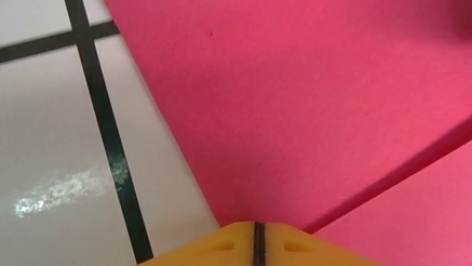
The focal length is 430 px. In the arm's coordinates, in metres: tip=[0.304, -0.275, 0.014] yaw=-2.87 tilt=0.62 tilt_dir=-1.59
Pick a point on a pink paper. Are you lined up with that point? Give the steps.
Pink paper: at (461, 226)
Where the gripper would land if lowered vertically: (254, 237)
Gap right in the image: about 0.053 m
Gap up in the image: about 0.001 m
Image right, in the arm's axes = (cos(yaw), sin(yaw)) = (cos(-2.87), sin(-2.87)) = (-0.963, -0.268)
Image up, in the arm's axes = (-sin(yaw), cos(yaw)) = (0.268, -0.963)
Move = gap right * image right + gap up * image up = 0.053 * (-0.963, -0.268) + 0.001 * (0.268, -0.963) = (-0.051, -0.015) m
New position = tip + move = (0.304, -0.275) + (-0.051, -0.015) = (0.253, -0.290) m
Distance to move = sqrt((-0.051)^2 + (-0.015)^2) = 0.053 m
Lined up (within 0.02 m)? 0.053 >= 0.02, so no
